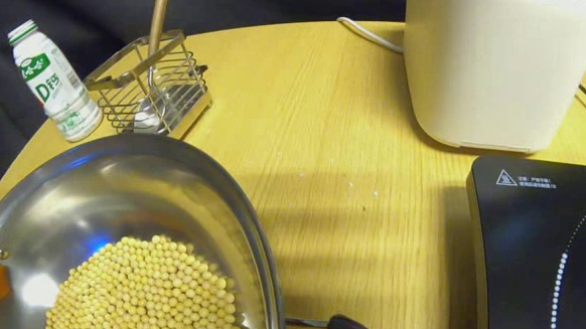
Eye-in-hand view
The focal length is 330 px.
The pot near [104, 196] is at a depth of 21 centimetres.
From the camera's viewpoint, the closer of the surface at [486, 32] and the surface at [52, 151] is the surface at [486, 32].
The estimated depth of the white toaster near [496, 60] from the camera is 18 centimetres.
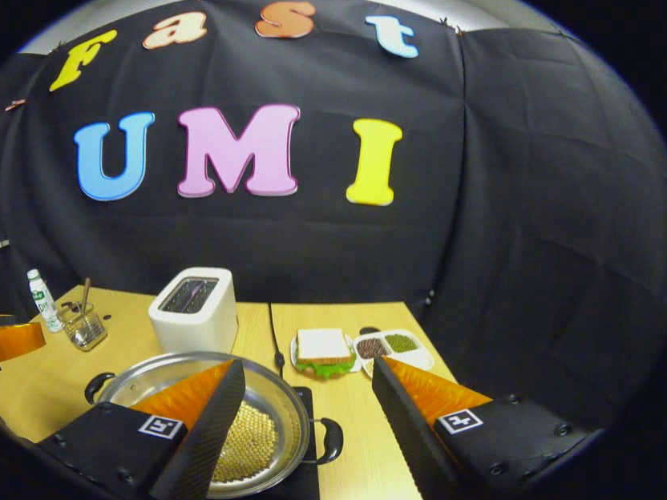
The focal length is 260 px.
The divided dish near [388, 346] is at a depth of 52 centimetres.
From the camera's viewpoint, the closer of the sandwich near [324, 352] and the white toaster near [194, 308] is the white toaster.
The estimated depth of the surface at [432, 170] from the camera is 83 centimetres.
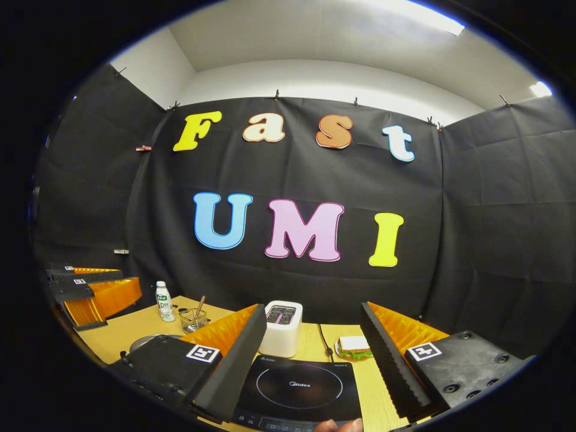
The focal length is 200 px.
The surface at [226, 214] is at a depth of 98 centimetres.
From the camera's viewpoint, the closer of the surface at [474, 260] and the surface at [383, 168] is the surface at [474, 260].
The estimated depth of the surface at [367, 144] from the camera is 99 centimetres.
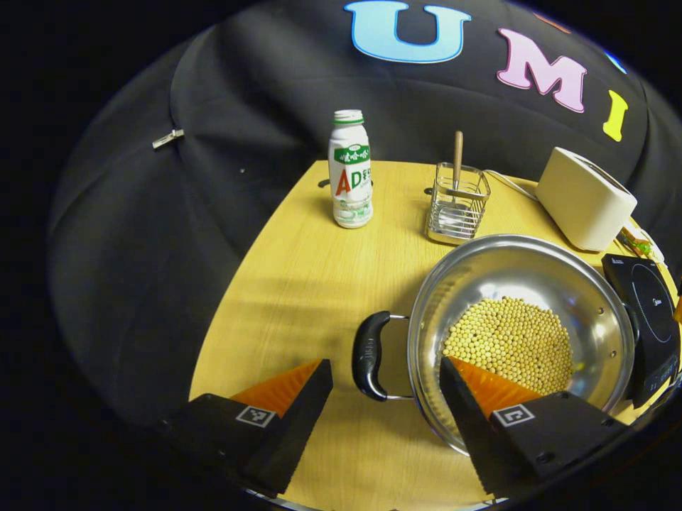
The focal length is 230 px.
The white drink bottle near [349, 170] is at a depth of 28 centimetres.
From the camera's viewpoint, the closer of the surface at [467, 321] and the surface at [260, 301] is the surface at [467, 321].
The estimated depth of the pot near [524, 333] from the camera is 19 centimetres.
